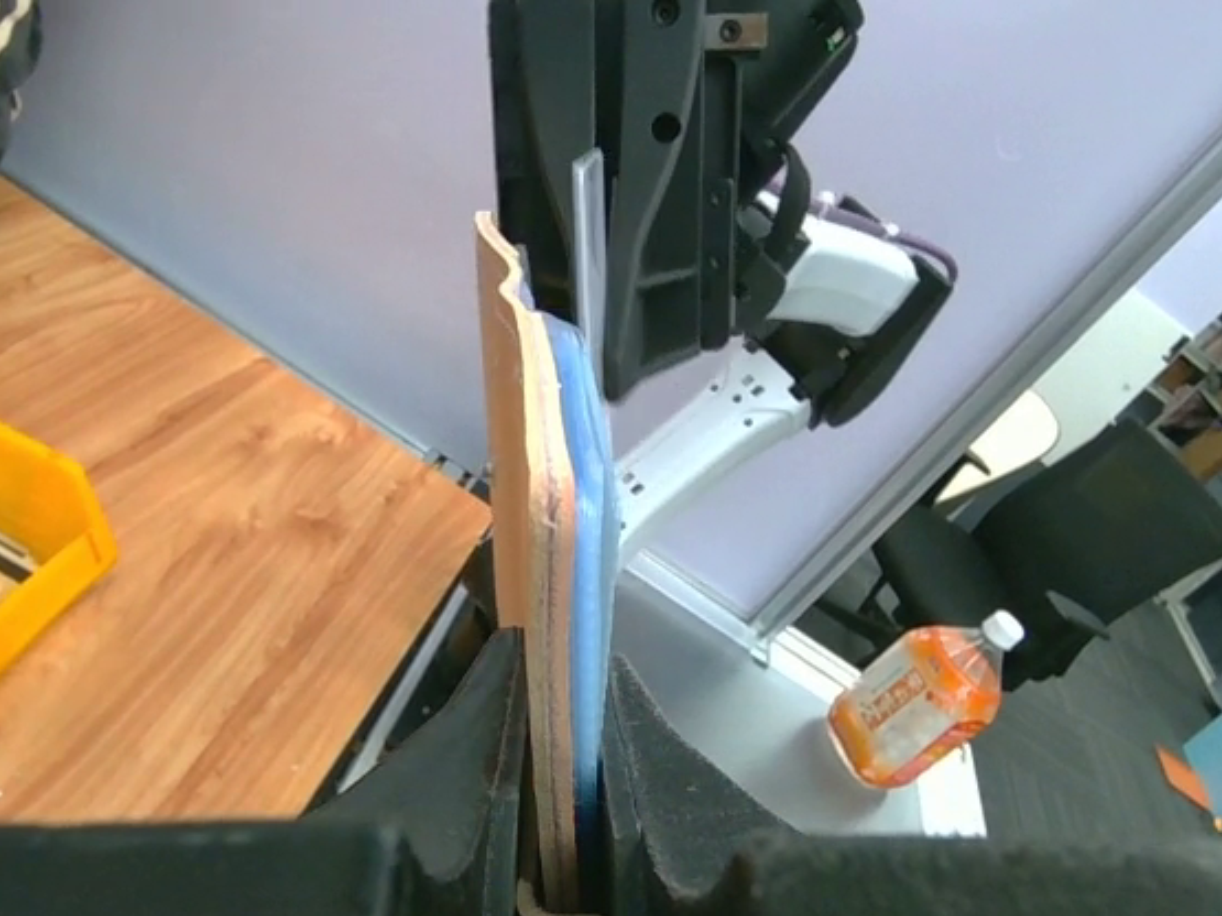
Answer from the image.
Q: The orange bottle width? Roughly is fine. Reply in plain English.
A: The true width of the orange bottle is 103 millimetres.
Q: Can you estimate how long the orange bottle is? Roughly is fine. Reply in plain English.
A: The actual length of the orange bottle is close to 200 millimetres.
